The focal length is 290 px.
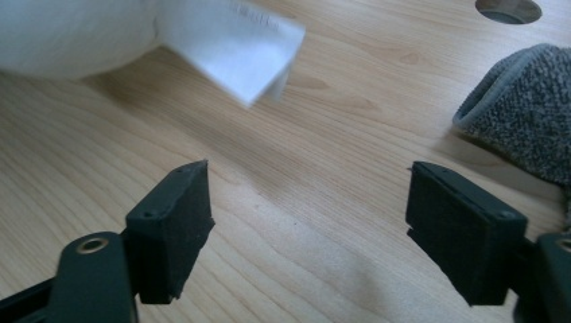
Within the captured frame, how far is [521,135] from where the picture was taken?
139mm

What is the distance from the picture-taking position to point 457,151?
0.170 m

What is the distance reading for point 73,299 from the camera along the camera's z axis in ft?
0.161

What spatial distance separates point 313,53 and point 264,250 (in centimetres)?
15.5

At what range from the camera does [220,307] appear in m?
0.131

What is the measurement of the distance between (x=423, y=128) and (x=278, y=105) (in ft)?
0.307

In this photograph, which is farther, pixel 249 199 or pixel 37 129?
pixel 37 129

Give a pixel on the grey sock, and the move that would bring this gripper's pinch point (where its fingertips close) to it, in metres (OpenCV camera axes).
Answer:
(525, 115), offset (0.103, -0.028, 0.022)

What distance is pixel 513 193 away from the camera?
154 millimetres

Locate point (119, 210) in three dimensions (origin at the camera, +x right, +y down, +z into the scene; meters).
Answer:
(-0.092, 0.027, 0.161)

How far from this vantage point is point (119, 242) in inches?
2.51

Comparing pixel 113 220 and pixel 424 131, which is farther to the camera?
pixel 424 131

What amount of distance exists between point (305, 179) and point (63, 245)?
0.132m

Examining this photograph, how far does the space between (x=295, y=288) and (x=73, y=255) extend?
97 millimetres

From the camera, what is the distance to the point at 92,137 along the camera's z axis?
0.627 feet

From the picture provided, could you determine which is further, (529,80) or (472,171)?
(472,171)

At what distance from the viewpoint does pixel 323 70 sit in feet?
0.704

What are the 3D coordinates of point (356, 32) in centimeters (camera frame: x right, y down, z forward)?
(5.8, -10.5, 23.8)
